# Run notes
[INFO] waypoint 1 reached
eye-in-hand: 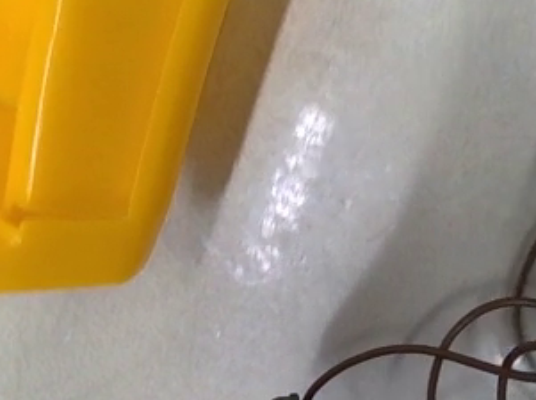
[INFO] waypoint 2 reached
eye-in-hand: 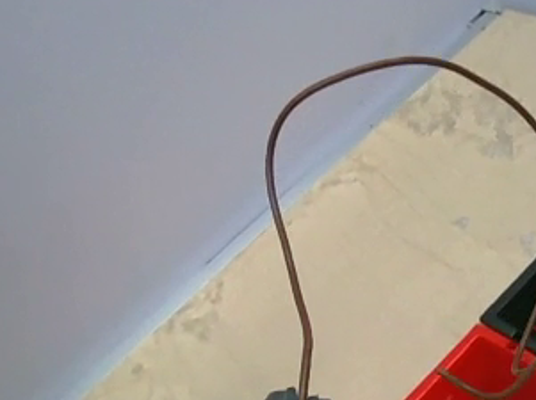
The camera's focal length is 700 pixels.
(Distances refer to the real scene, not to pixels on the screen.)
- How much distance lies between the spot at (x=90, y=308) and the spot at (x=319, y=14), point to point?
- 390 millimetres
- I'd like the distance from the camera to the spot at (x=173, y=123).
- 698 millimetres
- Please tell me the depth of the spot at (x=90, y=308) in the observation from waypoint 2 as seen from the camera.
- 699 millimetres
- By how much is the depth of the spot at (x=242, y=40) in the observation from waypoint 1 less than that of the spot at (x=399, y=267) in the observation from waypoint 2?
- 528 millimetres
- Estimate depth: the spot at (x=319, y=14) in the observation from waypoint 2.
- 773 millimetres
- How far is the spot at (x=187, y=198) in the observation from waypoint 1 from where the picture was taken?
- 159 millimetres
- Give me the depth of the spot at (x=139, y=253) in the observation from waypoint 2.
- 717 millimetres
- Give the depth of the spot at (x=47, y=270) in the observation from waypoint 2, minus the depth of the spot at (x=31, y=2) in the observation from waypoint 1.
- 504 millimetres
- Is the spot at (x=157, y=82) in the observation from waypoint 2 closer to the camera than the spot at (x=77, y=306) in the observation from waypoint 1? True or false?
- False
